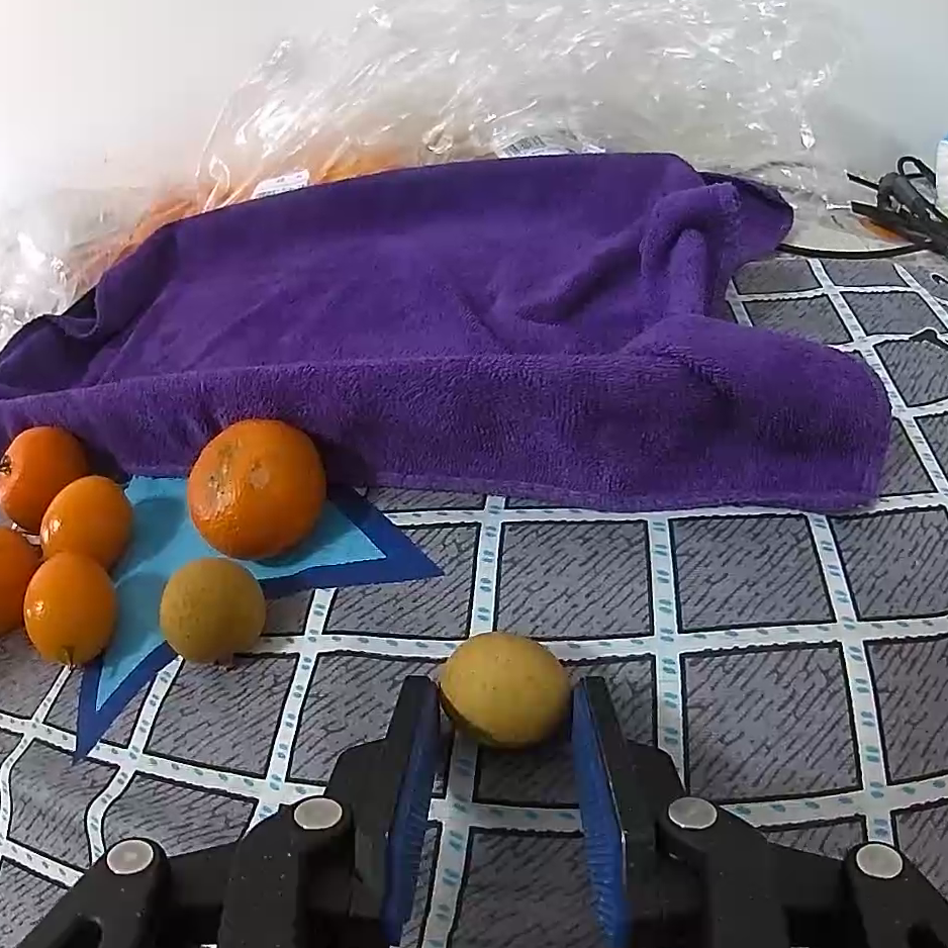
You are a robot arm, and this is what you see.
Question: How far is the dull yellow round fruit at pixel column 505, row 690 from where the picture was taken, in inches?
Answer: The depth is 4.4 inches.

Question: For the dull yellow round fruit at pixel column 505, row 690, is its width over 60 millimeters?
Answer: no

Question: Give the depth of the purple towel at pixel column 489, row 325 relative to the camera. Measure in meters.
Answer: Close to 0.217 meters.

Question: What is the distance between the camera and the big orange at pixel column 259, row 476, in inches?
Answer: The camera is 6.1 inches from the big orange at pixel column 259, row 476.

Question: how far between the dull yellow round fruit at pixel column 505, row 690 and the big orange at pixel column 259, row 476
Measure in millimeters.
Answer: roughly 89 millimeters

